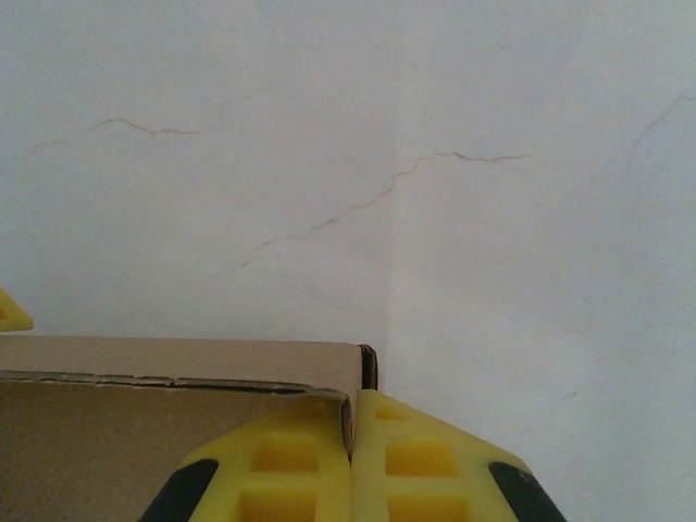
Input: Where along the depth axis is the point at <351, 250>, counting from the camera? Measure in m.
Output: 0.279 metres or so.
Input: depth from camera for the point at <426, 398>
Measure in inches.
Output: The point at <426, 398> sits about 10.0 inches away.
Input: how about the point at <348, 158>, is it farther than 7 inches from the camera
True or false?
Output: true
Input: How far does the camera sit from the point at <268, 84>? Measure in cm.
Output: I'd say 31.5 centimetres.
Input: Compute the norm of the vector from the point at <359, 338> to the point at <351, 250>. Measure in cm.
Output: Close to 5.7 centimetres.
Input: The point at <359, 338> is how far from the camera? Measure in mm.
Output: Around 265 millimetres.
